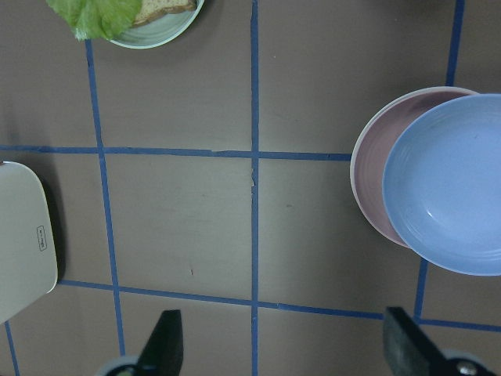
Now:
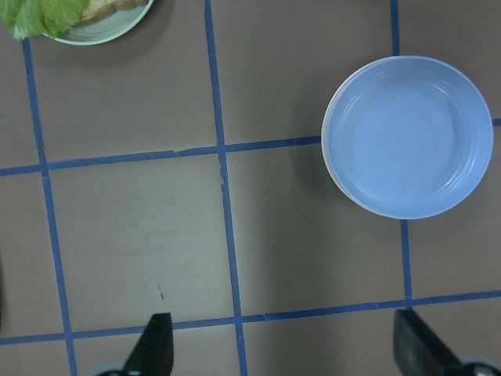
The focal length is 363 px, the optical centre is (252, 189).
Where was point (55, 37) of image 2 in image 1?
[111, 39]
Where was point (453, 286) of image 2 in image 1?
[464, 314]
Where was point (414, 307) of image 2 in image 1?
[421, 324]
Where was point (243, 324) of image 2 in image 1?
[259, 308]
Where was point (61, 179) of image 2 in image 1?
[114, 163]
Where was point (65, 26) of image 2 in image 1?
[119, 29]
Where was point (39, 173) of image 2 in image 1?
[97, 155]
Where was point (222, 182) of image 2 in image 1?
[253, 185]
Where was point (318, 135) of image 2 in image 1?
[351, 152]
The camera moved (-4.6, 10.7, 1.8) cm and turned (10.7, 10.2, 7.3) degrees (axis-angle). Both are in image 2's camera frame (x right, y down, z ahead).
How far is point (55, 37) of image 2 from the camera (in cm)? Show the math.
Same point in image 1: (111, 39)
Lens distortion: small
Without the rotation = (111, 39) rotated by (-10.7, -10.2, -7.3) degrees = (26, 127)
Shift in y = 127 - 37 = 90 px
Pixels from centre = 127 - 189 = -62 px
Depth = (focal length * move down - pixels from centre * move ahead) / shift = (363 * 10.7 - (-62) * 1.8) / 90 = (3884.1 - (-111.6)) / 90 = 3995.7 / 90 = 44.4 cm
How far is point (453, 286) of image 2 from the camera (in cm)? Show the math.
Same point in image 1: (464, 314)
Lens distortion: small
Without the rotation = (464, 314) rotated by (-10.7, -10.2, -7.3) degrees = (415, 356)
Shift in y = 356 - 286 = 70 px
Pixels from centre = 356 - 189 = 167 px
Depth = (focal length * move down - pixels from centre * move ahead) / shift = (363 * 10.7 - 167 * 1.8) / 70 = (3884.1 - 300.6) / 70 = 3583.5 / 70 = 51.2 cm
